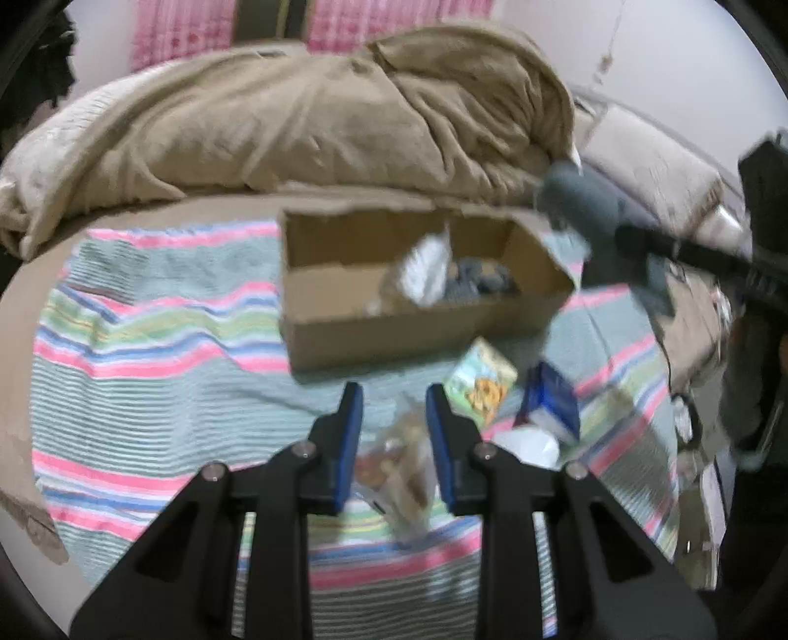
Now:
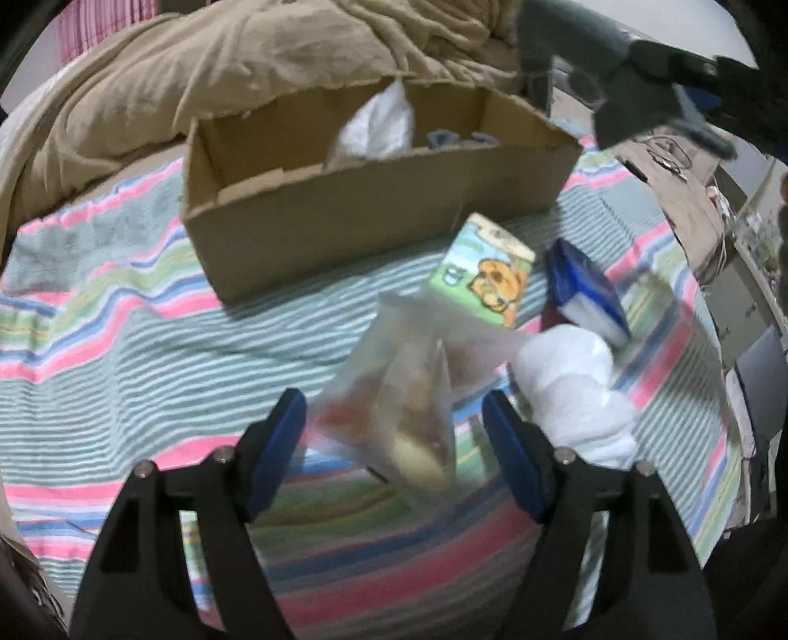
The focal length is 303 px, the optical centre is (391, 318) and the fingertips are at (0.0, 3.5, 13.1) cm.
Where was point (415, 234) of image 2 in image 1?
[437, 345]
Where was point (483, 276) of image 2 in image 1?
[477, 389]
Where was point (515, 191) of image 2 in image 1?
[515, 322]
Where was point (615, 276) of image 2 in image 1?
[584, 391]
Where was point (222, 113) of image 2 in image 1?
[306, 210]
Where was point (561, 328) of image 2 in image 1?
[524, 428]
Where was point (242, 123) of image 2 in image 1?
[321, 224]
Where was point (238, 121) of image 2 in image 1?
[318, 222]
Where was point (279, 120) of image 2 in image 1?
[349, 226]
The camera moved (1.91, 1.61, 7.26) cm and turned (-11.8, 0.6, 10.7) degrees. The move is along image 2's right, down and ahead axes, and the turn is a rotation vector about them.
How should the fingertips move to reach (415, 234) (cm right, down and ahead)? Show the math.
Match in image 1: (437, 345)
Lens distortion: too large to triangulate
Depth ~ 16.8 cm
Right of the camera ~ 1.4 cm
Down from the camera ~ -4.8 cm
Offset = (right, down, depth) - fingertips = (1.4, -4.8, 16.8) - (0.0, 3.5, 13.1) = (1.4, -8.3, 3.7) cm
Would closing now pinch that exact spot? no
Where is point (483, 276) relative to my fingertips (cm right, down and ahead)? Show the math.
Match in image 1: (477, 389)
Lens distortion: too large to triangulate
Depth ~ 13.9 cm
Right of the camera ~ 4.4 cm
Down from the camera ~ -2.0 cm
Offset = (right, down, depth) - fingertips = (4.4, -2.0, 13.9) - (0.0, 3.5, 13.1) = (4.4, -5.5, 0.8) cm
Would closing now pinch that exact spot? no
